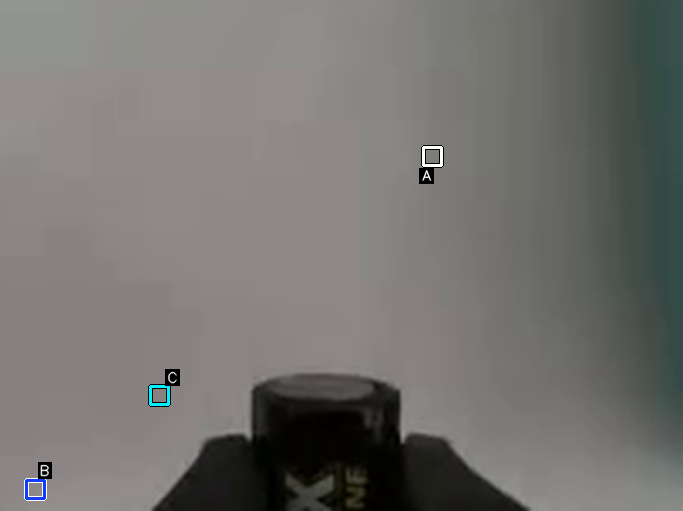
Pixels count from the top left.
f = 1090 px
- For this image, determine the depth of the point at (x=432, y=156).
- That's 0.213 meters.
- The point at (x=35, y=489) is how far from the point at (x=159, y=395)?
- approx 0.028 meters
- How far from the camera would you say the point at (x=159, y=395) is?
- It's about 0.196 meters away.
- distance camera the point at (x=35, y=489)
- About 0.189 meters from the camera.
